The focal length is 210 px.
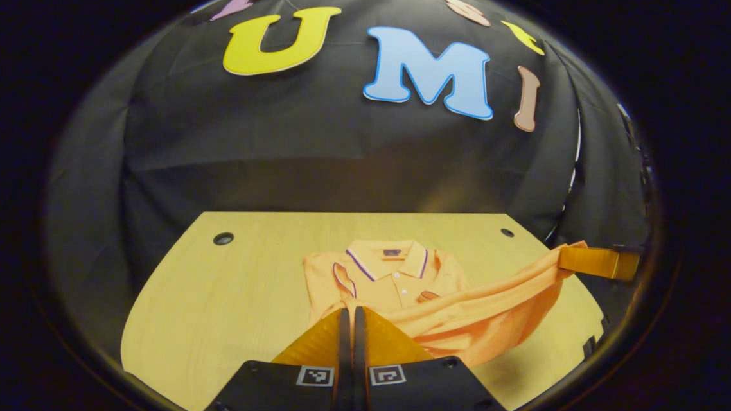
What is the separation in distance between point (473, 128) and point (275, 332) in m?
0.743

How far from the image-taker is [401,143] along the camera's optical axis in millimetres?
549

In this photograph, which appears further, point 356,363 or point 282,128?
point 282,128

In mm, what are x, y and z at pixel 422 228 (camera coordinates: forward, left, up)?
(580, -167, -73)

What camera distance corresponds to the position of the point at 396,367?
59mm

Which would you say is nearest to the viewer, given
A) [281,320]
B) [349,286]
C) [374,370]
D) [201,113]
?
[374,370]

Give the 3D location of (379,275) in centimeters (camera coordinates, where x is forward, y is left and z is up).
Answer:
(38.1, -3.0, -15.6)

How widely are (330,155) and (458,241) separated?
1.467 ft

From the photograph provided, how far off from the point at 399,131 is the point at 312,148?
0.244m

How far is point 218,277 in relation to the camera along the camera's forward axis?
0.318m

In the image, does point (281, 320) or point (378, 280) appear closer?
point (281, 320)

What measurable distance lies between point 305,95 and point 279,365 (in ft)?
1.921

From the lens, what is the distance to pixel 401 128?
52.8cm

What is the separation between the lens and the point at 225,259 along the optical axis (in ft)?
1.216

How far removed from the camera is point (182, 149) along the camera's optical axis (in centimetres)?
43.1

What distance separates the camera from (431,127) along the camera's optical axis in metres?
0.522

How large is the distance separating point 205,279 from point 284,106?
51.2 centimetres

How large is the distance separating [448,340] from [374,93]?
0.607 meters

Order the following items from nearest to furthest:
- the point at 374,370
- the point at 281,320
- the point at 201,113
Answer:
the point at 374,370
the point at 281,320
the point at 201,113

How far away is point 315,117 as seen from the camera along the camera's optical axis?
487mm

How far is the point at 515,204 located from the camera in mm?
717

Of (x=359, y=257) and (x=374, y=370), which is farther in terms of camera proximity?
(x=359, y=257)

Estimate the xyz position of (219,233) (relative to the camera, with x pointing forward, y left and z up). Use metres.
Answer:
(0.452, 0.397, -0.079)
